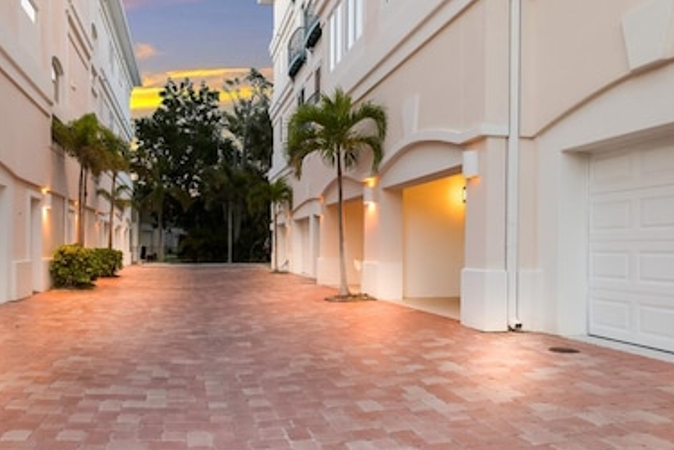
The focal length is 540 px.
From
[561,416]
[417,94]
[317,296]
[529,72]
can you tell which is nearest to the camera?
[561,416]

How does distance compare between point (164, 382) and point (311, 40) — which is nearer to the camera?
point (164, 382)

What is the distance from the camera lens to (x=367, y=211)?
44.4 ft

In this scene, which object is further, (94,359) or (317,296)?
(317,296)

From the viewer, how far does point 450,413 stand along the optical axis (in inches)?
176

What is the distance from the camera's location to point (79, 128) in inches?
605

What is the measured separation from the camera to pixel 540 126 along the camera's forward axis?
8.58 meters

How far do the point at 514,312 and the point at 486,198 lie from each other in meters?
1.75

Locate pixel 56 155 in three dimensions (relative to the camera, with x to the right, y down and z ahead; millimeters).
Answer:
(-8230, -2042, 14922)

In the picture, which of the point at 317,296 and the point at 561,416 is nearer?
the point at 561,416

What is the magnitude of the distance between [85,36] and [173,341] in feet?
54.3

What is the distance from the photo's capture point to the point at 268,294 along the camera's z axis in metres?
14.2

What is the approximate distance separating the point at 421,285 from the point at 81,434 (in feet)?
33.4

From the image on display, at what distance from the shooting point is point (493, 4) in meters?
8.64

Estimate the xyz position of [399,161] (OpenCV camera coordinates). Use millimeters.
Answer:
(1231, -1319, 11706)

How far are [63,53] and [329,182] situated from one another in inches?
364

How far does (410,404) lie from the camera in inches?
184

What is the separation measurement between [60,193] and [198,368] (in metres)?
11.9

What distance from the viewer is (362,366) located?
237 inches

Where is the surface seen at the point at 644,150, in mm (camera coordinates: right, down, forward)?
(3676, -901, 7361)

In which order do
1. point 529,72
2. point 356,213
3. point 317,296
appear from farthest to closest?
point 356,213
point 317,296
point 529,72

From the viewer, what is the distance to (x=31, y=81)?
1233cm

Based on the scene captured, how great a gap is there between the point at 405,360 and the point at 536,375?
1323 mm
